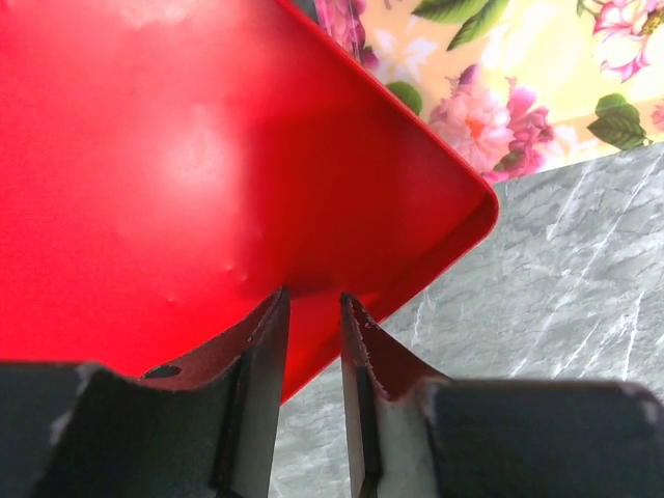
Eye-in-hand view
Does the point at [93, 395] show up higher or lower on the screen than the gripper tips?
Lower
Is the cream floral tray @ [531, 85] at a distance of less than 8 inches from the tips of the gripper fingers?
Yes
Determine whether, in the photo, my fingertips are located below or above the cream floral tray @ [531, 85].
Below
